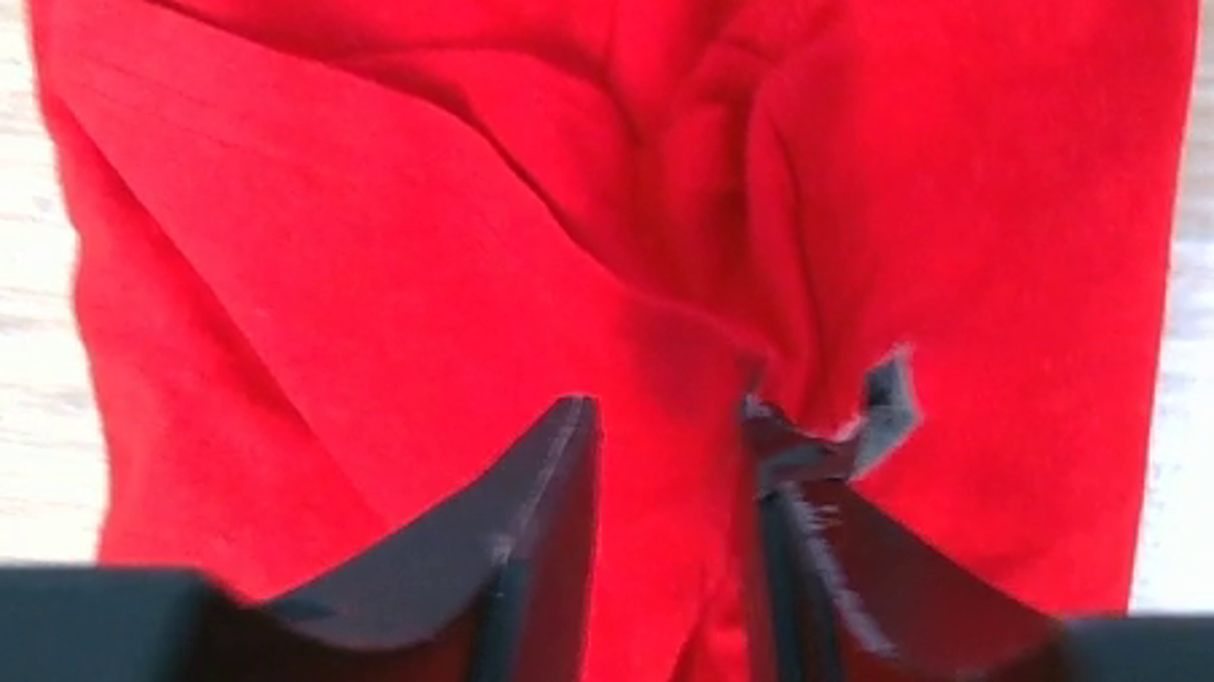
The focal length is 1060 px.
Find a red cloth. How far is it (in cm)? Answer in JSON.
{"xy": [734, 44], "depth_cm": 17.0}
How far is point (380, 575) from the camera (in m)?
0.083
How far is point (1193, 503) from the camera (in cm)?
18.6
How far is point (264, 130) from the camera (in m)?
0.192
